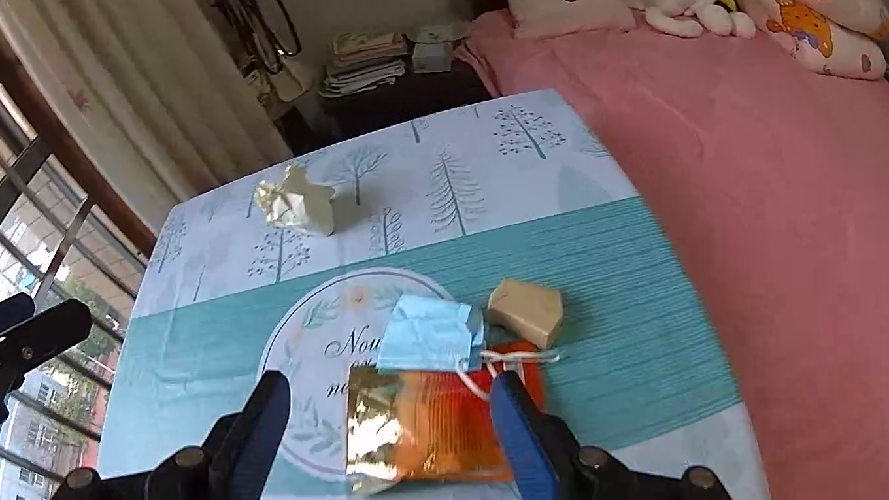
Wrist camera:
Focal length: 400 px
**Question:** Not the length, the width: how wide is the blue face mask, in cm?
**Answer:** 5.8 cm.

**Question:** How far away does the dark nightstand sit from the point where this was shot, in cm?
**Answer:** 102.2 cm.

